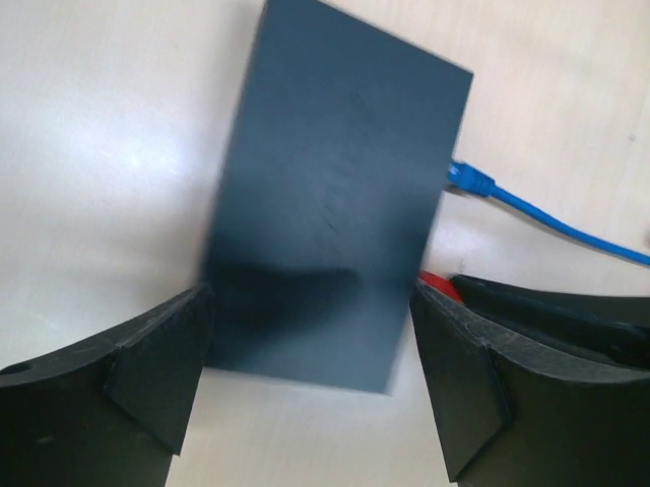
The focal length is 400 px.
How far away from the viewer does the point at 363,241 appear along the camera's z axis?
16.2 cm

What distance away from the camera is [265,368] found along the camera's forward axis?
0.519 feet

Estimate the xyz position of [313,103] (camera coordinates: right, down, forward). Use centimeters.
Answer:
(-0.5, -5.4, 14.8)

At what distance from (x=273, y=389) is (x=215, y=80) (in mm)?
145

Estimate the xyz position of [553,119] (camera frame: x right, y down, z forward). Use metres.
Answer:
(0.130, -0.075, 0.228)

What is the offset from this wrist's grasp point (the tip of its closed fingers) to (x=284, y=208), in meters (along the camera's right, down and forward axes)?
(-0.010, -0.032, 0.001)

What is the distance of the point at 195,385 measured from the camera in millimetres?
133

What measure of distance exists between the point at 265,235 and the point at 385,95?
72 mm

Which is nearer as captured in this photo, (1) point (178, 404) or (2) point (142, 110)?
(1) point (178, 404)

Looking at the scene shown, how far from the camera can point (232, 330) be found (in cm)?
15.2

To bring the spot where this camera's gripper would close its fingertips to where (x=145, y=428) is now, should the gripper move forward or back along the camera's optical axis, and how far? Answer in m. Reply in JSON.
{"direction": "back", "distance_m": 0.052}

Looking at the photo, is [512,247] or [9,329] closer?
[9,329]

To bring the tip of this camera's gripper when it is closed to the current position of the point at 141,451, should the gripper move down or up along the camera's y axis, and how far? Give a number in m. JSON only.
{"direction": "down", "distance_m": 0.033}

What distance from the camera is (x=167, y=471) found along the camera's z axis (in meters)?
0.110

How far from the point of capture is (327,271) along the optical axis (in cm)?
15.9

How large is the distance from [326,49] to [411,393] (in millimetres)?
177

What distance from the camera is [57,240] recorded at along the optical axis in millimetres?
160

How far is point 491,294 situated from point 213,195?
13.4 centimetres

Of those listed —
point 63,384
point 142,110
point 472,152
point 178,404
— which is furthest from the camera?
point 472,152

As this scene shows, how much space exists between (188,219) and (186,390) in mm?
78

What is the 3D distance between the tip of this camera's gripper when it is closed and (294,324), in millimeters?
18

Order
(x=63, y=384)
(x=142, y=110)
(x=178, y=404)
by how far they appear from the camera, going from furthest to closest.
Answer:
(x=142, y=110) > (x=178, y=404) > (x=63, y=384)

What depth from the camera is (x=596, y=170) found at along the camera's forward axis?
242 mm

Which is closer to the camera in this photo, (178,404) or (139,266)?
(178,404)

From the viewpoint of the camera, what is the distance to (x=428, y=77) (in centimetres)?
16.0

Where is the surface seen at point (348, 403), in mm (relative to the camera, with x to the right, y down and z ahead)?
(11, 81, 208)

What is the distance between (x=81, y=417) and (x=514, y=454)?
0.263ft
